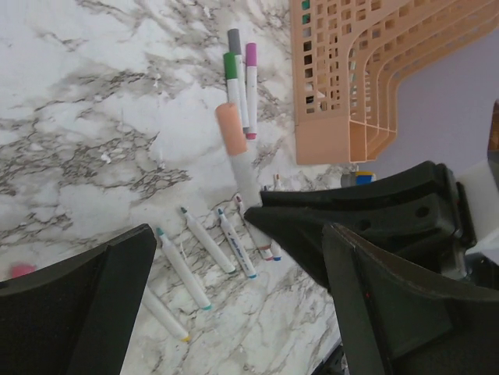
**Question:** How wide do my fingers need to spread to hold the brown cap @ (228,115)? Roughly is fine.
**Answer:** 12 millimeters

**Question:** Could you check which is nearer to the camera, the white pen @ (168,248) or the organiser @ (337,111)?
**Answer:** The white pen

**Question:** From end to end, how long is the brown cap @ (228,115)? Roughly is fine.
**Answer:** 30 millimeters

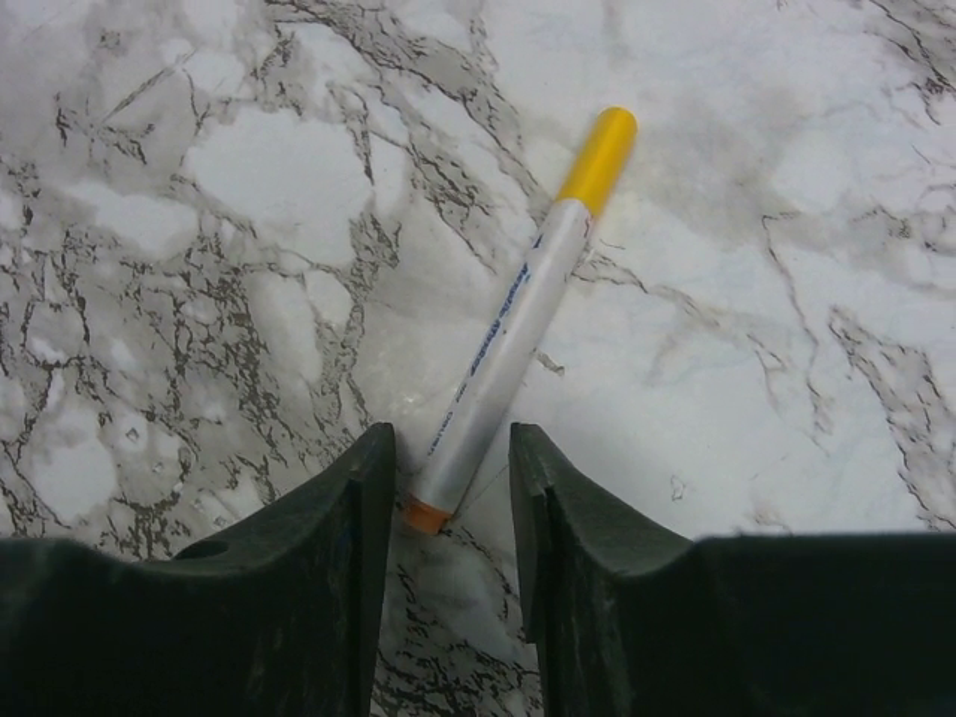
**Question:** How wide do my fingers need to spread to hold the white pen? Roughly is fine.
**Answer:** 13 millimeters

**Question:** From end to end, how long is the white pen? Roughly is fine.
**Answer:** 125 millimeters

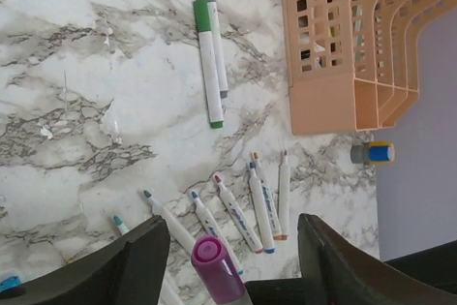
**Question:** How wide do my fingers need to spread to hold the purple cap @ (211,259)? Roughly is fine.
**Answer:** 12 millimeters

